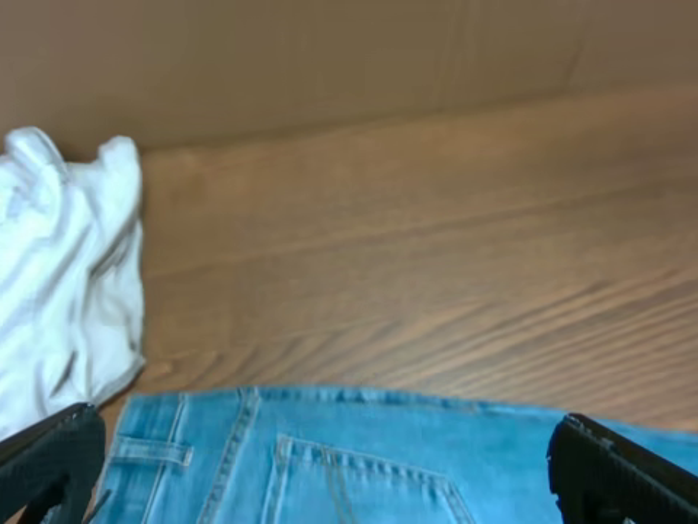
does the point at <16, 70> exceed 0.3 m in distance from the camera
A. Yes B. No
A
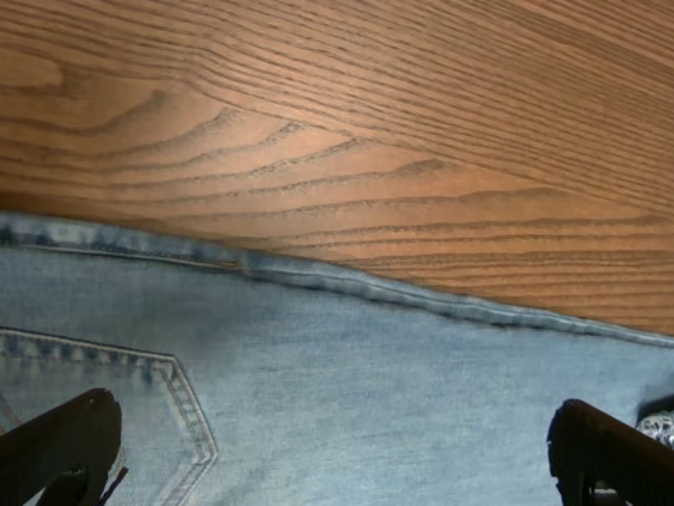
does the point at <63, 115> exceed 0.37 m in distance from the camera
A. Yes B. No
B
